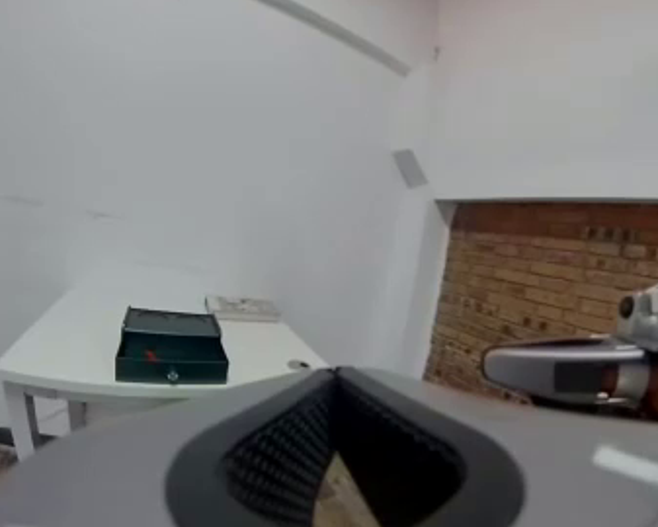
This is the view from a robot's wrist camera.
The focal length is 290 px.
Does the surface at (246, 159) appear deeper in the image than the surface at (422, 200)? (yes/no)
No.
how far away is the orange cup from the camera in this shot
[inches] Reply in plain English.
I can't spot any orange cup.
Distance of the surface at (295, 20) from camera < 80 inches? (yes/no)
Yes.
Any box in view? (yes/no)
Yes.
